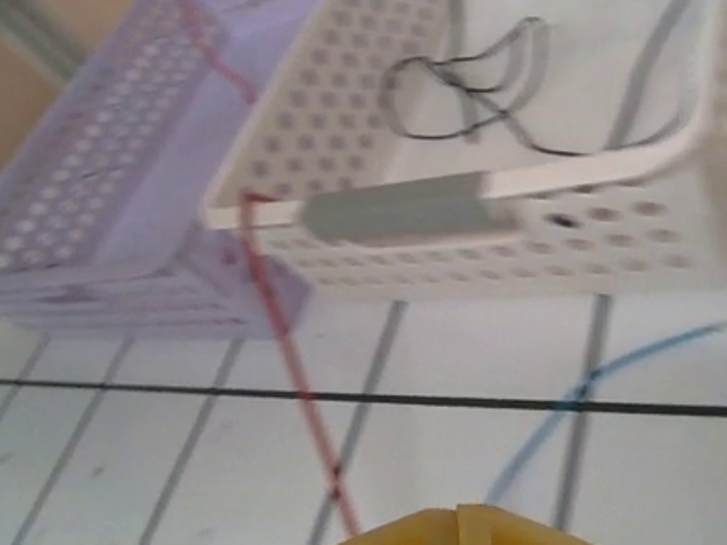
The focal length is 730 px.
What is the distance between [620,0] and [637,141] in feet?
0.354

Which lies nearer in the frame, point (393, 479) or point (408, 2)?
point (393, 479)

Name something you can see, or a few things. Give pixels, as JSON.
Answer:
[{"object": "blue strand", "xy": [611, 368]}, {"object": "red strand", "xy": [296, 381]}]

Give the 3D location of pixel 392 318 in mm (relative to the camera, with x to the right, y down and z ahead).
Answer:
(14, 21, 333)

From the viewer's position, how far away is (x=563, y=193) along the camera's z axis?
0.211 metres

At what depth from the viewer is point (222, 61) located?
2.080 feet

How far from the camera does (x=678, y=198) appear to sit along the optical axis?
0.202 meters

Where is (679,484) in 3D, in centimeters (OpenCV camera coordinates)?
(9.8, 6.6, 21.5)

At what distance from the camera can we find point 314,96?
36.7cm

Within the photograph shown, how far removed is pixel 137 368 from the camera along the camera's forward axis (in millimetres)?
433

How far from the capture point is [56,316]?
0.448 metres

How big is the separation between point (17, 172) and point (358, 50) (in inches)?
10.45

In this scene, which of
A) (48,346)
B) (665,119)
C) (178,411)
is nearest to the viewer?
(665,119)

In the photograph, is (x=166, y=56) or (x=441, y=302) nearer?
(x=441, y=302)

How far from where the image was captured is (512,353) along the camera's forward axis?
0.282 m

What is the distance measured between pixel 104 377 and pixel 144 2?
1.030ft

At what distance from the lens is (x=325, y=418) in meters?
0.321

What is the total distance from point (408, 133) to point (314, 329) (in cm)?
12.5
